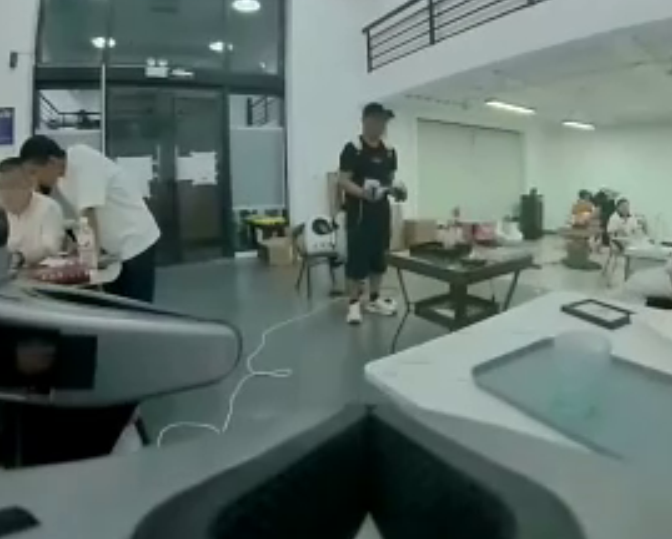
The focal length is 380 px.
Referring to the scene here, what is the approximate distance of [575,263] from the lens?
4.941 m

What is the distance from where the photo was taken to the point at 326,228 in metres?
3.543

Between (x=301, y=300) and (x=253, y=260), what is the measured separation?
6.852ft

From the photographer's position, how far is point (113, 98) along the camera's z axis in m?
4.343

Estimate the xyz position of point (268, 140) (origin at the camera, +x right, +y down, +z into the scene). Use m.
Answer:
(-1.049, -1.946, 5.523)

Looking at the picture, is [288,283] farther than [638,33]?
Yes

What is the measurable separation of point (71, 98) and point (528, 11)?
17.888ft

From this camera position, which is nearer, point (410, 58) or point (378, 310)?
point (378, 310)

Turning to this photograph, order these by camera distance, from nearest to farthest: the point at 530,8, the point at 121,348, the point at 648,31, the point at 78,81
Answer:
1. the point at 121,348
2. the point at 648,31
3. the point at 530,8
4. the point at 78,81

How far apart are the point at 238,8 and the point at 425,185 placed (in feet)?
14.095

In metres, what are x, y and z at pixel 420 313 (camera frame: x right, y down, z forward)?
(0.480, 0.254, 2.116)

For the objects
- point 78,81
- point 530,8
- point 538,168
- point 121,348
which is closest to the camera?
point 121,348

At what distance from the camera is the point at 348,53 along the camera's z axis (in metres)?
5.462

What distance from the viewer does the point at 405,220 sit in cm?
641.1

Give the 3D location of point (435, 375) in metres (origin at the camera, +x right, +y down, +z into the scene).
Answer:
(0.162, 0.177, 0.603)

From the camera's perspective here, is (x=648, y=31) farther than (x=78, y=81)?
No

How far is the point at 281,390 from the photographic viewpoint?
195.9 cm

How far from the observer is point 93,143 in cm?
432.2

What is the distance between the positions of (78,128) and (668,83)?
297.16 inches

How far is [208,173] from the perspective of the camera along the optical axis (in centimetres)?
516.7

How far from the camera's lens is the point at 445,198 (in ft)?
21.847

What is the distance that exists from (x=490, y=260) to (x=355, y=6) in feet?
18.244

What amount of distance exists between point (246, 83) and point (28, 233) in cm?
438.3
